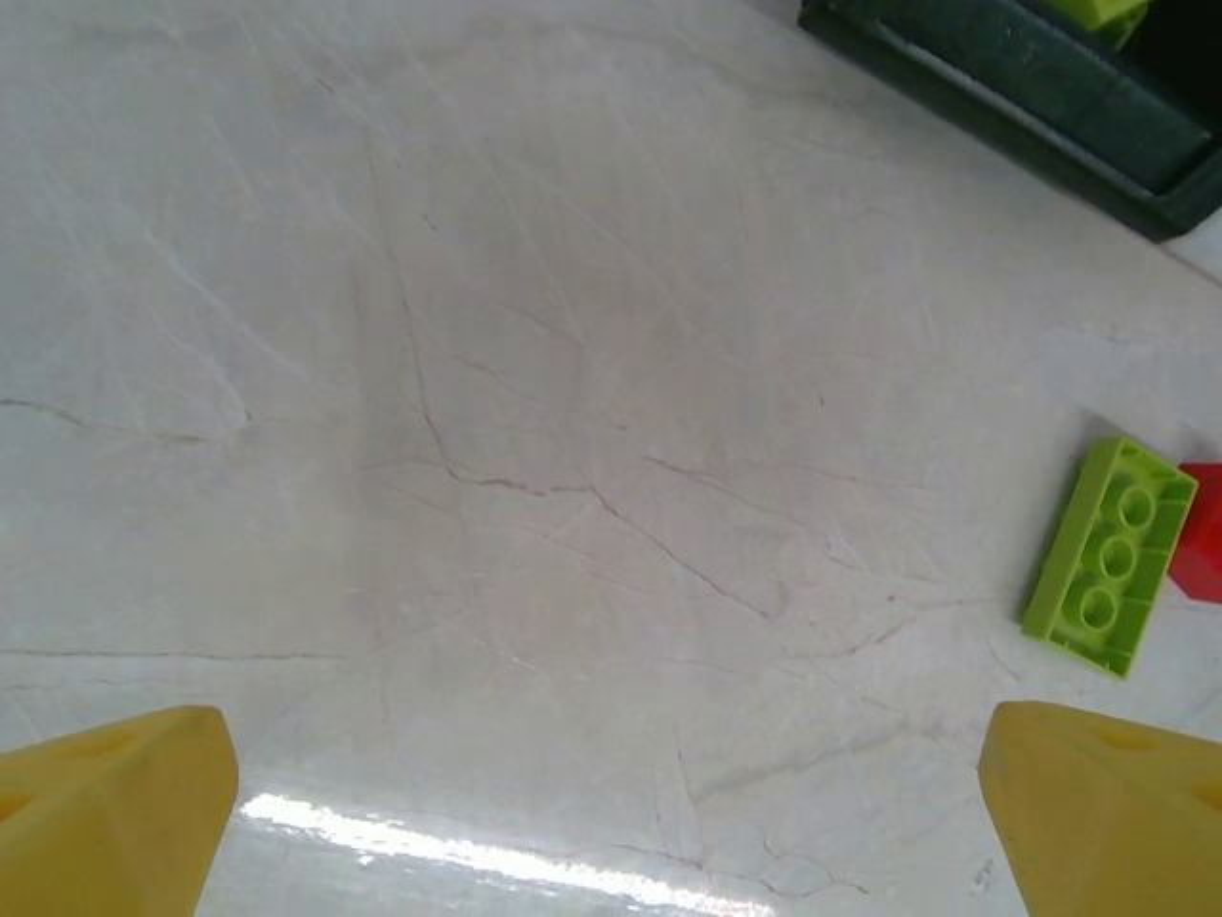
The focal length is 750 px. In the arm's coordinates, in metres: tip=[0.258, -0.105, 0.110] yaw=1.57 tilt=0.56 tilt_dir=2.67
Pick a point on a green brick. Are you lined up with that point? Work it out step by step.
Green brick: pixel (1104, 564)
Spot straight below the gripper: (496, 620)
Error right in the picture ~ 0.175 m
Error up in the picture ~ 0.009 m
Picture right, in the arm's axes = (cos(yaw), sin(yaw)) = (cos(1.57), sin(1.57)) = (0.001, 1.000)
Picture up, in the arm's axes = (-sin(yaw), cos(yaw)) = (-1.000, 0.001)
Move = error right * picture right + error up * picture up = 0.175 * (0.001, 1.000) + 0.009 * (-1.000, 0.001) = (-0.009, 0.175) m
New position = tip + move = (0.258, -0.105) + (-0.009, 0.175) = (0.249, 0.070) m
Length of the move = sqrt((-0.009)**2 + 0.175**2) = 0.175 m
Lined up (within 0.02 m)? 0.175 >= 0.02, so no
